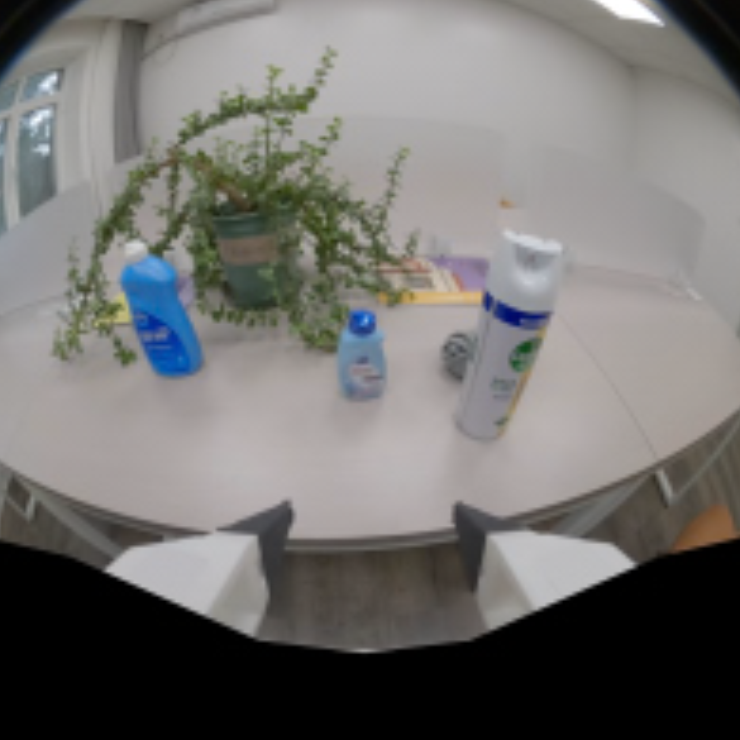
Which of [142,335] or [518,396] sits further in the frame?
[142,335]

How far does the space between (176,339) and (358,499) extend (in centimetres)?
29.5

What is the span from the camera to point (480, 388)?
306 millimetres

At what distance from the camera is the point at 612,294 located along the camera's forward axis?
24.98 inches

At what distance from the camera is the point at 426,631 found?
71.7cm

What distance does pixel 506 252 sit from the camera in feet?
0.75

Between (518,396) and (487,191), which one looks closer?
(518,396)

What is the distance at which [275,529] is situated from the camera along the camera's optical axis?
4.22 inches

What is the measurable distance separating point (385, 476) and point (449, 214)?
54.6 centimetres

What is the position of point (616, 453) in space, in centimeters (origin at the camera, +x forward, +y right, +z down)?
(31.4, 30.4, 10.7)

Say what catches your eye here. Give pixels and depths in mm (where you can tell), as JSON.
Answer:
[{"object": "leafy potted plant", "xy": [252, 214]}, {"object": "blue cap", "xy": [362, 320], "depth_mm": 319}, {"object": "white table", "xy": [282, 461], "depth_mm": 322}, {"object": "book", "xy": [438, 278], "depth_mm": 613}, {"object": "blue detergent bottle", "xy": [161, 313], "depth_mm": 345}, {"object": "tall white spray can", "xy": [506, 335], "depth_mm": 258}]

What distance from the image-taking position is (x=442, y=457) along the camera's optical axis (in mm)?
328

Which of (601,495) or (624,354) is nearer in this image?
(601,495)

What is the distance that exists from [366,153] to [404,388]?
45.3 centimetres

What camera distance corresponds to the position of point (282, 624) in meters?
0.72

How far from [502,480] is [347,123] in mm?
619

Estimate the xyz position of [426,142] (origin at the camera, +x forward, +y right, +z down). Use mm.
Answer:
(521, 112, -436)

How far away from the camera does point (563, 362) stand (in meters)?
0.44
